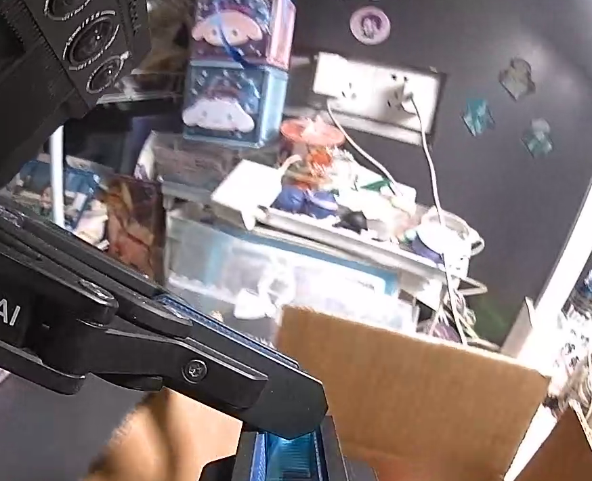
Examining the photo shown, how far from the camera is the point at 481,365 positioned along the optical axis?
18.6 cm

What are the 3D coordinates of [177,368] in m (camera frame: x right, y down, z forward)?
(-0.027, 0.028, 0.088)

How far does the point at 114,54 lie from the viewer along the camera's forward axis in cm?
12.8

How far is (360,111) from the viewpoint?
0.54 meters

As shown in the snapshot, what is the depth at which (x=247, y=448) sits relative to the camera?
0.09 metres

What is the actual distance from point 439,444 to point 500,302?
0.38m

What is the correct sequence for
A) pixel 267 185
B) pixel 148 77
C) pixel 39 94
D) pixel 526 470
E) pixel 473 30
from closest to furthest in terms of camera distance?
pixel 39 94
pixel 526 470
pixel 267 185
pixel 473 30
pixel 148 77

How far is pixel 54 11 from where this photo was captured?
8.1 cm

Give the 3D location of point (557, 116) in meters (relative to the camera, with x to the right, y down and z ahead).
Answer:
(0.318, -0.168, 0.428)

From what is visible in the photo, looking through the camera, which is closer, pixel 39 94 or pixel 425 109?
pixel 39 94

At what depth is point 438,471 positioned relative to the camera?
196mm

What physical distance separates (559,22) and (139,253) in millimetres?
600

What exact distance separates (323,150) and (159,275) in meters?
0.24

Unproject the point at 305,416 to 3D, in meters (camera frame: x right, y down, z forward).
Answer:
(0.003, 0.049, 0.110)

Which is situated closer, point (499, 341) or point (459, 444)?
point (459, 444)

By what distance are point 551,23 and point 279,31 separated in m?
0.33

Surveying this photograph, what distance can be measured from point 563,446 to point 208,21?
1.490 feet

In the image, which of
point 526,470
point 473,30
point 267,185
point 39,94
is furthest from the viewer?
point 473,30

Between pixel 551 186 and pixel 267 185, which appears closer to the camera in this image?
pixel 267 185

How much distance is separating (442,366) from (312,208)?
0.24 metres

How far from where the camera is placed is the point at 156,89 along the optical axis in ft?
1.74

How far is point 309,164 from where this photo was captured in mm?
437

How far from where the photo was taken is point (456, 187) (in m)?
0.50
